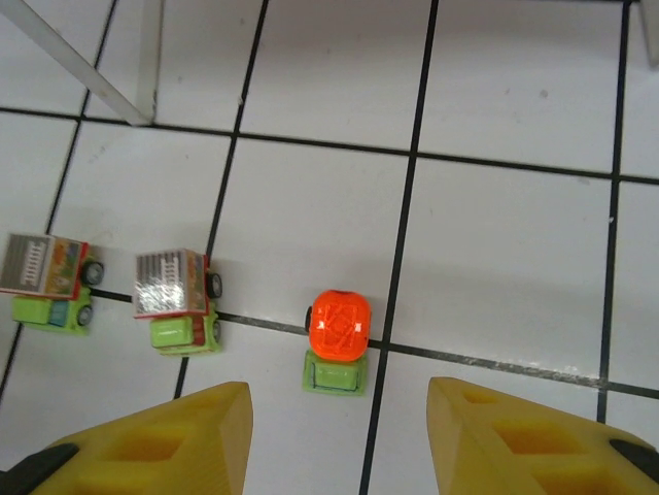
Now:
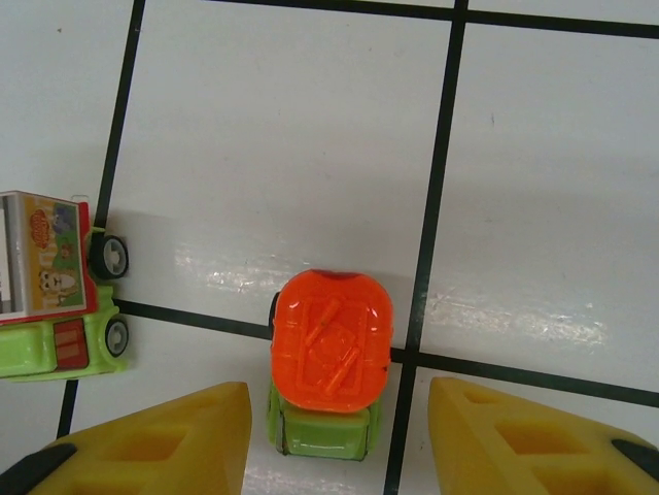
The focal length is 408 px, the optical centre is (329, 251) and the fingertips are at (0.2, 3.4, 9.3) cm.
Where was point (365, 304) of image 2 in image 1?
[356, 306]
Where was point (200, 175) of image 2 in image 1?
[265, 240]
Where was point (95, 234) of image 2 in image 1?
[207, 272]
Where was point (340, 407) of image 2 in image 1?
[343, 357]
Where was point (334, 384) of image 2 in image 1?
[340, 344]
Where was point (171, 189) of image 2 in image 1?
[248, 247]
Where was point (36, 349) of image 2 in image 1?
[184, 330]
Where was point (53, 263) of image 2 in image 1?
[194, 286]
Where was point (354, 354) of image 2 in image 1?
[350, 330]
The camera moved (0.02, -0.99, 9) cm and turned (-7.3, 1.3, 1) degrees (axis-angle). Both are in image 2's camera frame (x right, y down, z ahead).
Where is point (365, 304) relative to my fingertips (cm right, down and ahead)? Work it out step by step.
Same point in image 1: (356, 306)
Lens distortion: small
With the camera's turn undone = (356, 306) rotated by (7.3, -1.3, -1) degrees = (347, 253)
Shift in y = 253 - 304 = -51 px
Pixels from centre = 253 - 251 = 2 px
Depth = (focal length * move down - pixels from centre * move ahead) / shift = (408 * (-0.99) - 2 * 9) / (-51) = (-403.92 - 18) / (-51) = -421.92 / (-51) = 8.3 cm
Right of the camera = (x - centre x) * depth / focal length = (365 - 329) * 8.3 / 408 = 0.7 cm
Down from the camera = (y - centre y) * depth / focal length = (304 - 251) * 8.3 / 408 = 1.1 cm
From the fingertips = (right, down, depth) - fingertips = (0.7, 1.1, 8.3) - (0.2, 3.4, 9.3) = (0.5, -2.3, -1.0) cm
Is that point where the fingertips would close? no
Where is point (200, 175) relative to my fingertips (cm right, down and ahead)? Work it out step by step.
Same point in image 1: (265, 240)
Lens distortion: small
With the camera's turn undone = (265, 240) rotated by (7.3, -1.3, -1) degrees = (254, 189)
Shift in x = 254 - 200 = 54 px
Pixels from centre = 254 - 329 = -75 px
Depth = (focal length * move right - pixels from centre * move ahead) / shift = (408 * 0.02 - (-75) * 9) / 54 = (8.16 - (-675)) / 54 = 683.16 / 54 = 12.7 cm
Right of the camera = (x - centre x) * depth / focal length = (200 - 329) * 12.7 / 408 = -4.0 cm
Down from the camera = (y - centre y) * depth / focal length = (175 - 251) * 12.7 / 408 = -2.4 cm
From the fingertips = (right, down, depth) - fingertips = (-4.0, -2.4, 12.7) - (0.2, 3.4, 9.3) = (-4.2, -5.8, 3.4) cm
Is that point where the fingertips would close? no
